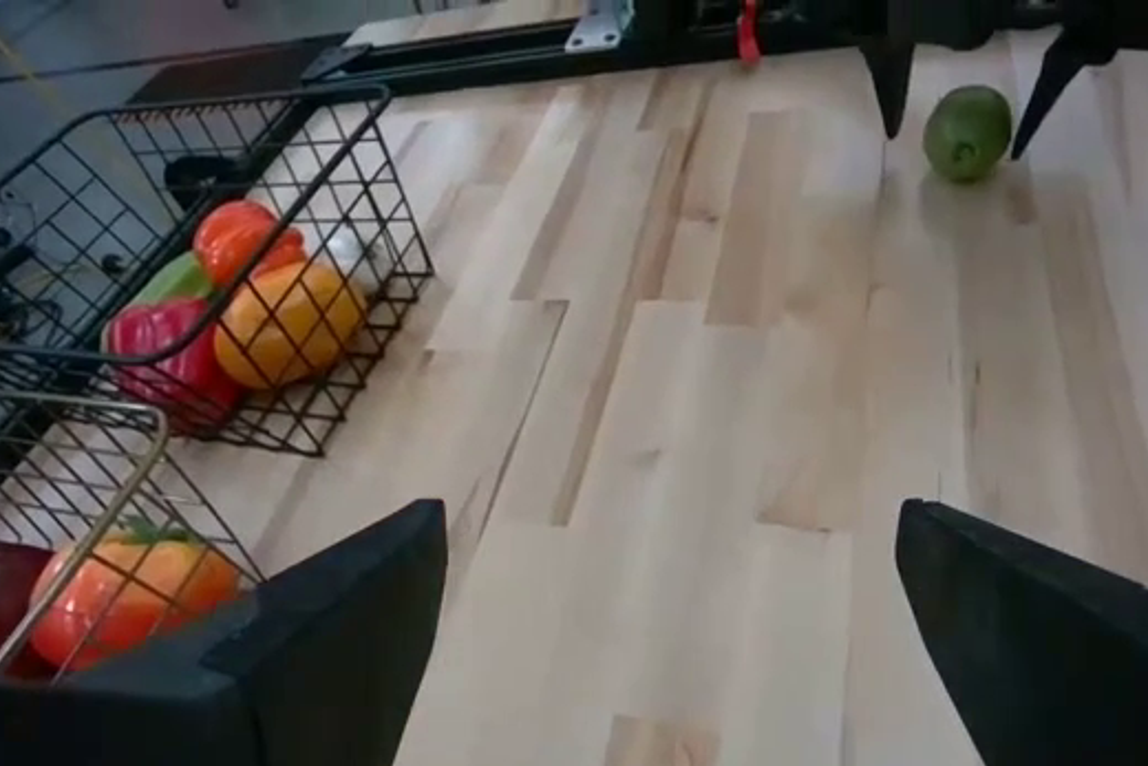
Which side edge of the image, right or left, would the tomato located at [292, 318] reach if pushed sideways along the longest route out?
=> right
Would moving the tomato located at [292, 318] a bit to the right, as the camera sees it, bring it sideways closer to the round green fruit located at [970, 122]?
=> yes
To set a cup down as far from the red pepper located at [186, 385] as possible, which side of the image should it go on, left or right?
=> right
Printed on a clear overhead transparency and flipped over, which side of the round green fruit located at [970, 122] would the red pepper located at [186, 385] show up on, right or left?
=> right
